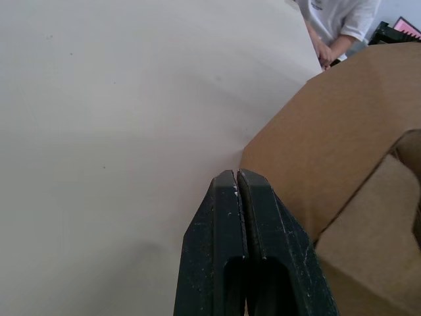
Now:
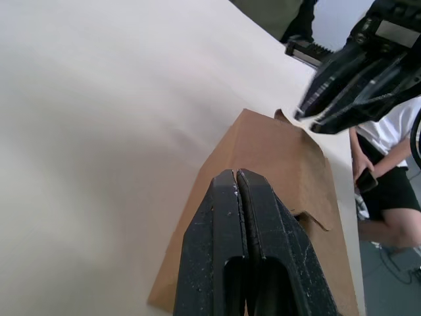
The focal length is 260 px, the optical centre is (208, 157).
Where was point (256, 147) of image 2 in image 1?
[323, 117]
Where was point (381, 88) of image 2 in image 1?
out of view
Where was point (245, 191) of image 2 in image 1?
on the gripper
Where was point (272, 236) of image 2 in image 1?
on the gripper
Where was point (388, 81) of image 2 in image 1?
out of view
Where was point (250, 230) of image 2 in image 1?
on the gripper
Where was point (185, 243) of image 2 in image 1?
on the gripper
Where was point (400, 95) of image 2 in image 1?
out of view
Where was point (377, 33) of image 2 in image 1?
out of view
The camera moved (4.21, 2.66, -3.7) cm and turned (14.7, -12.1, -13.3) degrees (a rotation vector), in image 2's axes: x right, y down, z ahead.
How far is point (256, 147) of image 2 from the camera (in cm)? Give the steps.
In image 1: (323, 117)
Lens distortion: small
Corrected for the turn = (323, 117) rotated by (-14.7, 12.1, 13.3) degrees = (397, 221)
Disparity in x = 397 − 256 = 141 px
Pixels from centre = 397 − 208 = 189 px
Depth = (focal length × move right − pixels from centre × move ahead) / disparity = (260 × 4.21 − 189 × (-3.7)) / 141 = (1094.6 − (-699.3)) / 141 = 1793.9 / 141 = 12.7 cm
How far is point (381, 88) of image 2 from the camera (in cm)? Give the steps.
In image 1: out of view, so can't triangulate
Depth ≈ 12.7 cm
